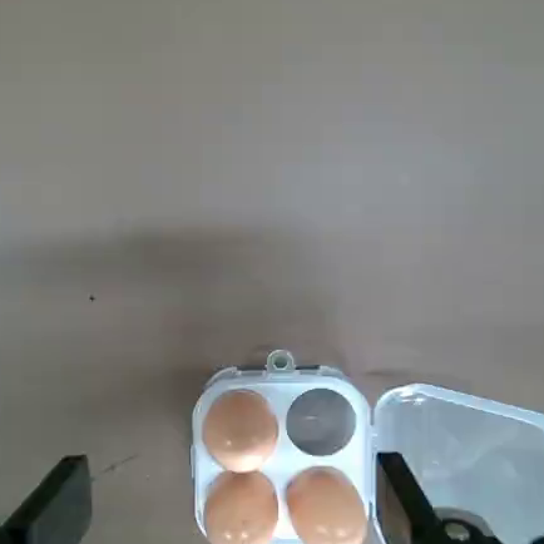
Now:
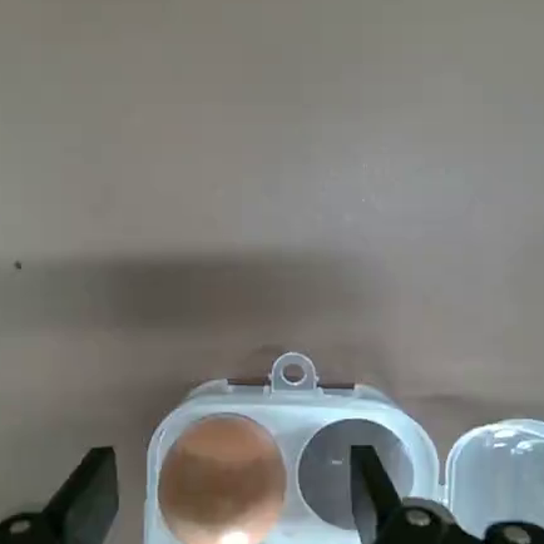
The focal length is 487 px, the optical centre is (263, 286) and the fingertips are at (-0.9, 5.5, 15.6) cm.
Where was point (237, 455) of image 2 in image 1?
[247, 415]
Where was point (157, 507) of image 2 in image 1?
[202, 446]
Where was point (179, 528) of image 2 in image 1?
[217, 457]
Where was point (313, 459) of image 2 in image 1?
[295, 415]
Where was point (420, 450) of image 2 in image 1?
[360, 407]
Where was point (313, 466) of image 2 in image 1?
[295, 419]
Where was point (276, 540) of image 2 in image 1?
[273, 464]
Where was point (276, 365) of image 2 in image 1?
[269, 358]
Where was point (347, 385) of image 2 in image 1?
[314, 366]
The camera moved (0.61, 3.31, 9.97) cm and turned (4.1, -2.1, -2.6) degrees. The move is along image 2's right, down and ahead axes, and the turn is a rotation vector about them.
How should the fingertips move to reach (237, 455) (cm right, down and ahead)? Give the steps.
Same point in image 1: (247, 415)
Lens distortion: small
With the camera's turn undone = (247, 415) rotated by (-4.1, 2.1, 2.6) degrees = (258, 452)
Shift in x = 258 - 237 = 21 px
Pixels from centre = 258 - 263 = -5 px
Depth = (focal length * move right - pixels from centre * move ahead) / shift = (487 * 0.61 - (-5) * 9.97) / 21 = (297.07 - (-49.85)) / 21 = 346.92 / 21 = 16.5 cm
Right of the camera = (x - centre x) * depth / focal length = (237 - 263) * 16.5 / 487 = -0.9 cm
Down from the camera = (y - centre y) * depth / focal length = (455 - 286) * 16.5 / 487 = 5.7 cm
Offset = (right, down, depth) - fingertips = (-0.9, 5.7, 16.5) - (-0.9, 5.5, 15.6) = (0.0, 0.2, 0.9) cm
Between the fingers? maybe
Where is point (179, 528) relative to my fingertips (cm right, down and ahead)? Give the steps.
Same point in image 1: (217, 457)
Lens distortion: small
With the camera's turn undone = (217, 457) rotated by (-4.1, 2.1, 2.6) degrees = (225, 495)
Shift in x = 225 - 179 = 46 px
Pixels from centre = 225 - 263 = -38 px
Depth = (focal length * move right - pixels from centre * move ahead) / shift = (487 * 0.61 - (-38) * 9.97) / 46 = (297.07 - (-378.86)) / 46 = 675.93 / 46 = 14.7 cm
Right of the camera = (x - centre x) * depth / focal length = (179 - 263) * 14.7 / 487 = -2.5 cm
Down from the camera = (y - centre y) * depth / focal length = (528 - 286) * 14.7 / 487 = 7.3 cm
Offset = (right, down, depth) - fingertips = (-2.5, 7.3, 14.7) - (-0.9, 5.5, 15.6) = (-1.6, 1.8, -0.9) cm
Between the fingers? maybe
